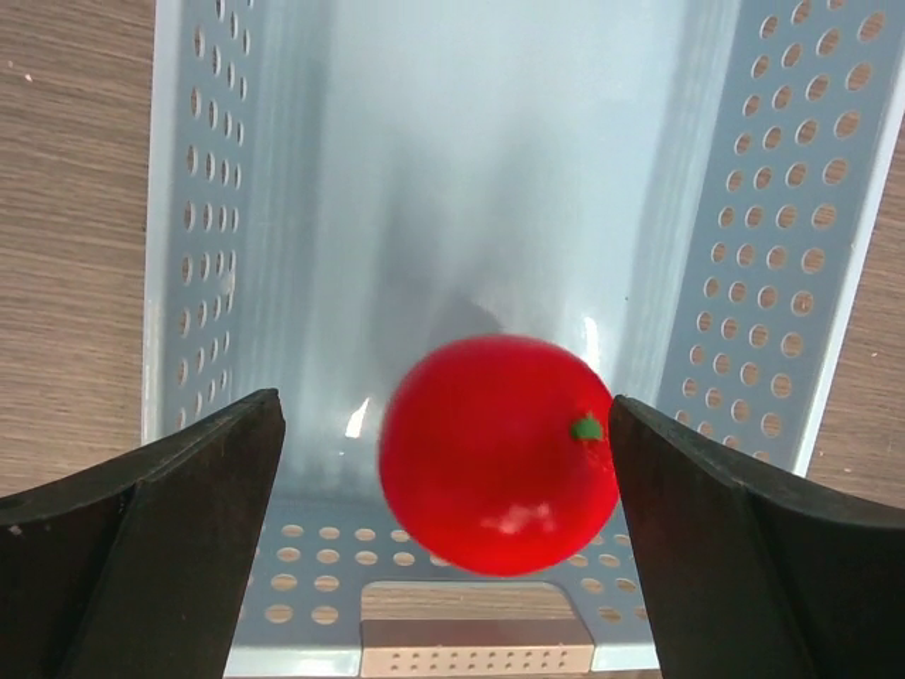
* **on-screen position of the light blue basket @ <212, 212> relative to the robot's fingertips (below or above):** Above.
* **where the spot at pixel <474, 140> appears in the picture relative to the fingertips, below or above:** Above.
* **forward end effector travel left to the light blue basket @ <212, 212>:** 2 in.
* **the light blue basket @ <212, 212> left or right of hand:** Left.
